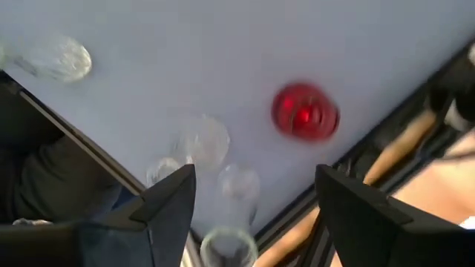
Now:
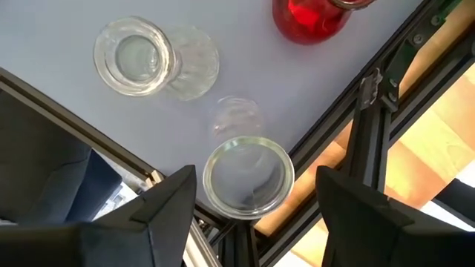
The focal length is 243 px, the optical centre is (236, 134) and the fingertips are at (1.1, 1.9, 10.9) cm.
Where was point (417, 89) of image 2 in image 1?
[379, 182]
